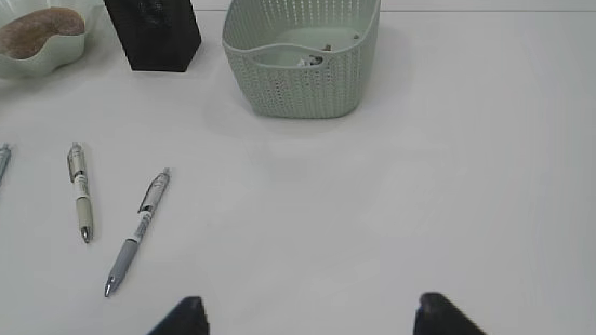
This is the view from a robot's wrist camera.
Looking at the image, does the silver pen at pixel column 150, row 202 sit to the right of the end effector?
no
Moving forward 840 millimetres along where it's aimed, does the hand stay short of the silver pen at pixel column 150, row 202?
no
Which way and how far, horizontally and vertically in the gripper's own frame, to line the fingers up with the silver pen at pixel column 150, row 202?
left: 142 millimetres, down: 139 millimetres
